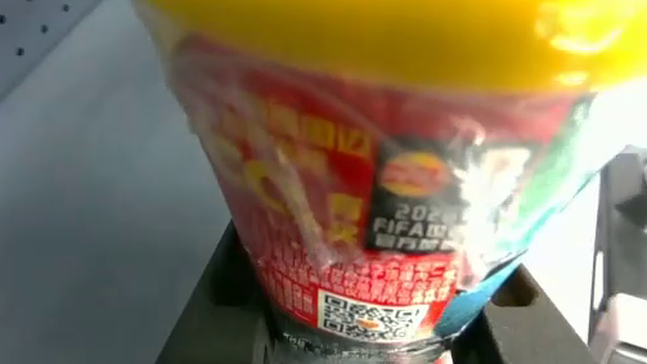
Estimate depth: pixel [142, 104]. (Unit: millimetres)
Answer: 282 millimetres.
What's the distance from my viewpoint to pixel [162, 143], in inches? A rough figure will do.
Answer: 10 inches.
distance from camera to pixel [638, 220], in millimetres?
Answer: 441 millimetres.
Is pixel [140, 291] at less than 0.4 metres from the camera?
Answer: Yes.
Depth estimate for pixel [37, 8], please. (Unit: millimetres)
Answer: 288 millimetres.
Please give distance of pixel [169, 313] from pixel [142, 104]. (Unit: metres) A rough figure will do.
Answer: 0.15 metres.
